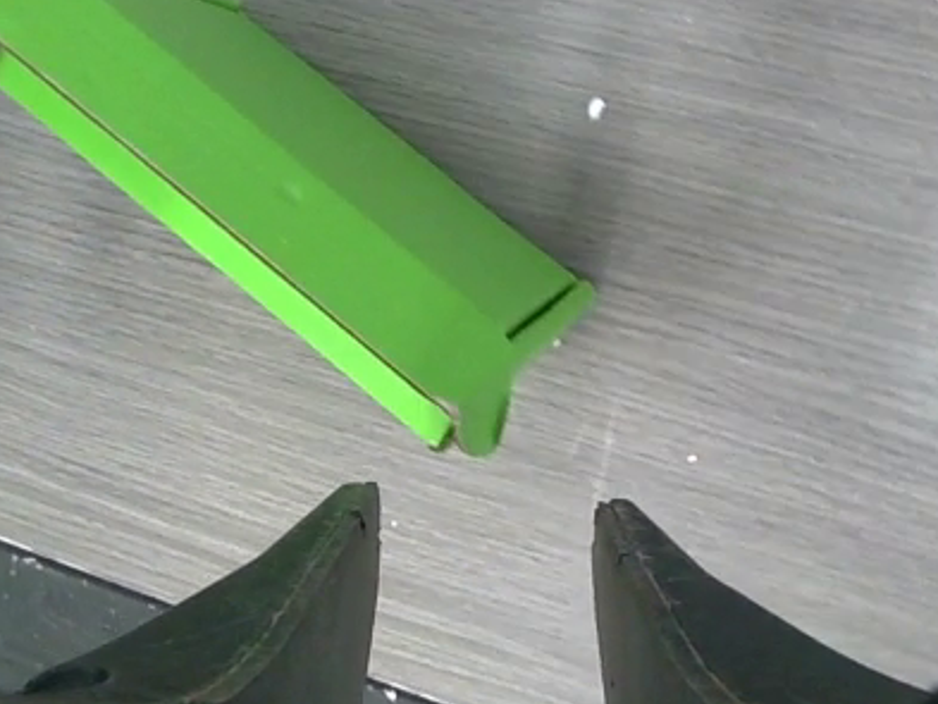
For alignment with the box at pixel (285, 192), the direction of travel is left.
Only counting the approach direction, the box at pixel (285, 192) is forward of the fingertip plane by 0.066 m.
